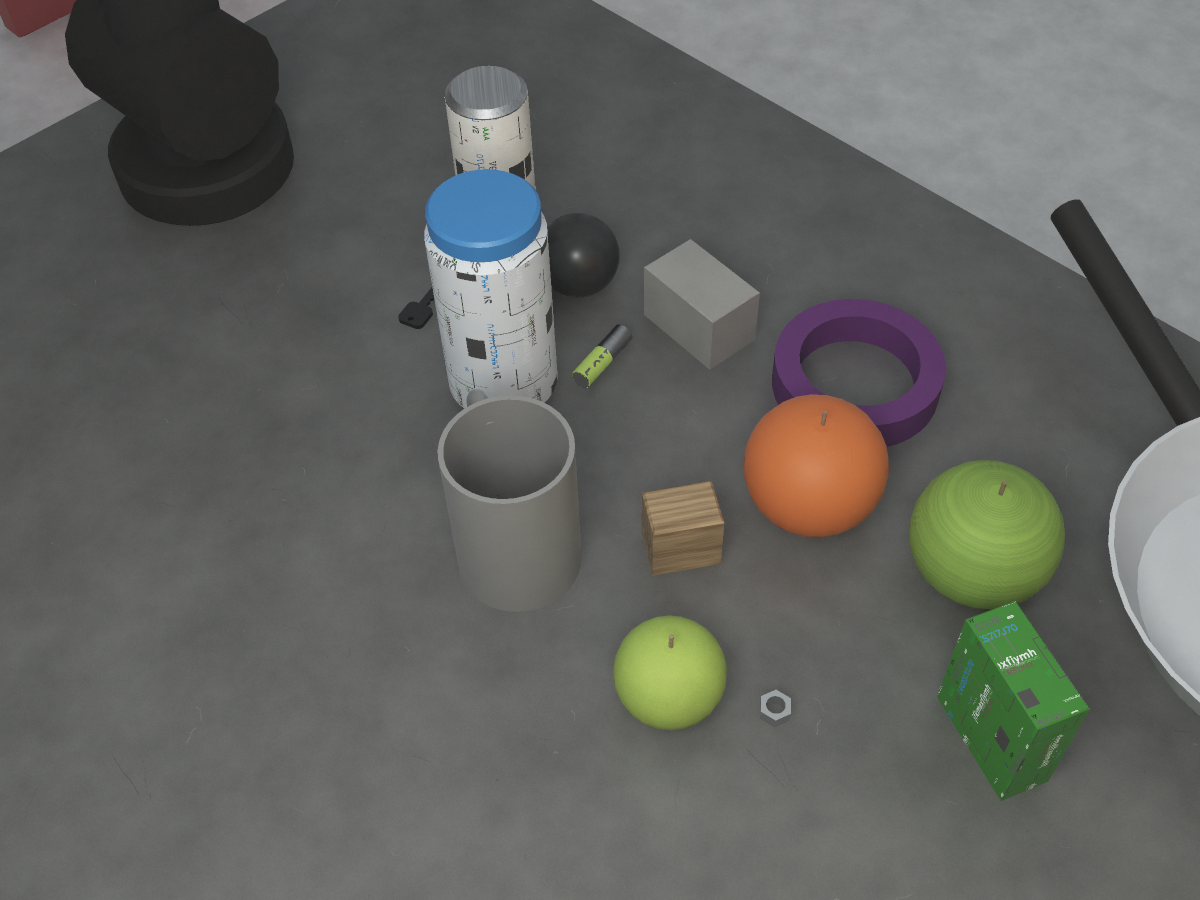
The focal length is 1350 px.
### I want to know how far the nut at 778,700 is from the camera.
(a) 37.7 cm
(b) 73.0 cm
(b)

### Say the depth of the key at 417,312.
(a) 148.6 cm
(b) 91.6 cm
(b)

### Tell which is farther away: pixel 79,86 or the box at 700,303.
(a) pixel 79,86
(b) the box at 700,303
(a)

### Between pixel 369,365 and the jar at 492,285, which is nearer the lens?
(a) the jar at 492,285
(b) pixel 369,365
(a)

